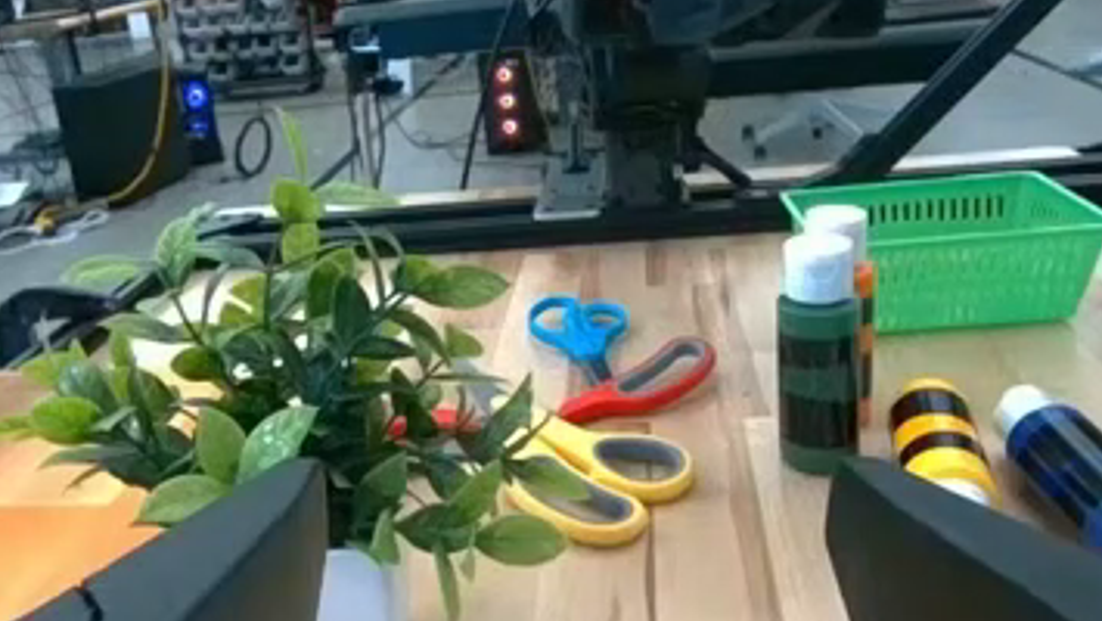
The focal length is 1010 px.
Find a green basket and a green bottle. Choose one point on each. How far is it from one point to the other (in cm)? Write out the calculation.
Green basket: pixel (982, 237), depth ≈ 51.1 cm
Green bottle: pixel (814, 305), depth ≈ 40.3 cm
Gap across the image ≈ 12.6 cm
Depth gap = 51.1 - 40.3 = 10.8 cm
Total distance = √(gap across the image² + depth gap²) = √(12.6² + 10.8²) = 16.6 cm
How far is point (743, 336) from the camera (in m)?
0.569
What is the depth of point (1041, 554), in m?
0.080
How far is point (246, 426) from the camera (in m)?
0.301
